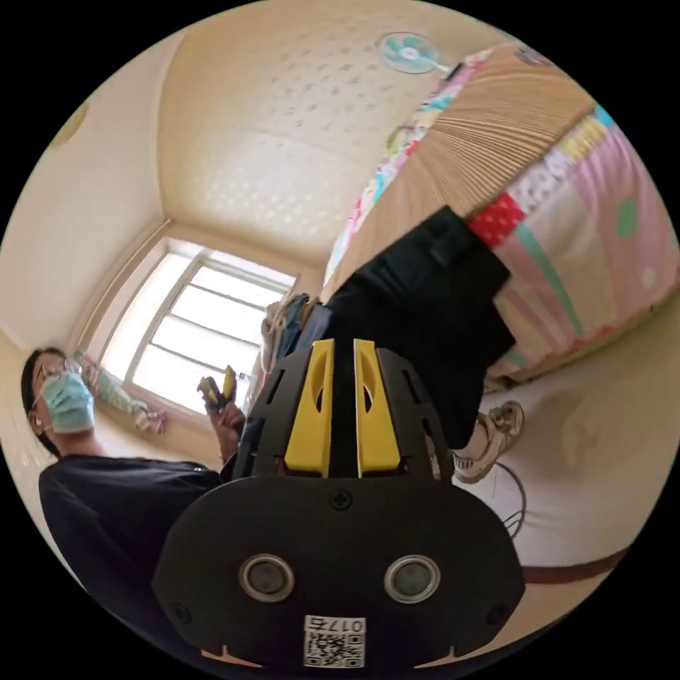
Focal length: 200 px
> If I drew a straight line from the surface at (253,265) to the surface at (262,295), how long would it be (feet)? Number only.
1.3
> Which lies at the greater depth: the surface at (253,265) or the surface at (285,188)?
surface at (253,265)
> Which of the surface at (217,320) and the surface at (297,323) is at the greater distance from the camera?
surface at (217,320)
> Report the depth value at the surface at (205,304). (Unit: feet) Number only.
6.3
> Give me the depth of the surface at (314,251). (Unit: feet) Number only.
7.3
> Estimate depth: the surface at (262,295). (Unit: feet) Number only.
7.2
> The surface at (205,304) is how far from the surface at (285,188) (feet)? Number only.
4.9
